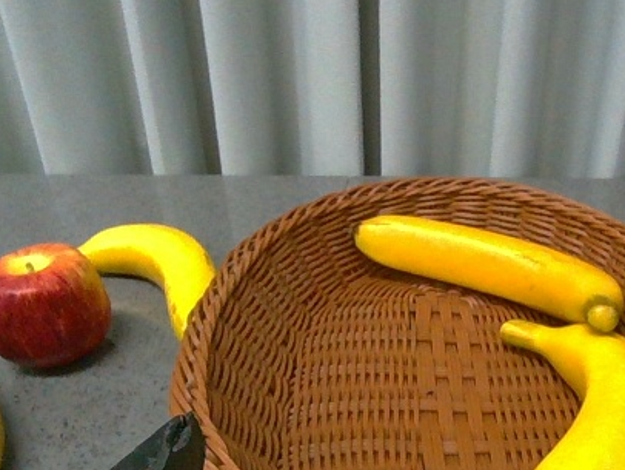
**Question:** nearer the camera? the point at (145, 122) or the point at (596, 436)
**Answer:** point at (596, 436)

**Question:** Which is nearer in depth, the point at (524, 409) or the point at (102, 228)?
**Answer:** point at (524, 409)

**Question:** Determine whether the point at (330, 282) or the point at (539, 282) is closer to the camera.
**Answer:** point at (539, 282)

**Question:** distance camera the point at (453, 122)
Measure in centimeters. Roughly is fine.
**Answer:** 64

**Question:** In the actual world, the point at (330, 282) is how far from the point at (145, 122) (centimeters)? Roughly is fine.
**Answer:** 36

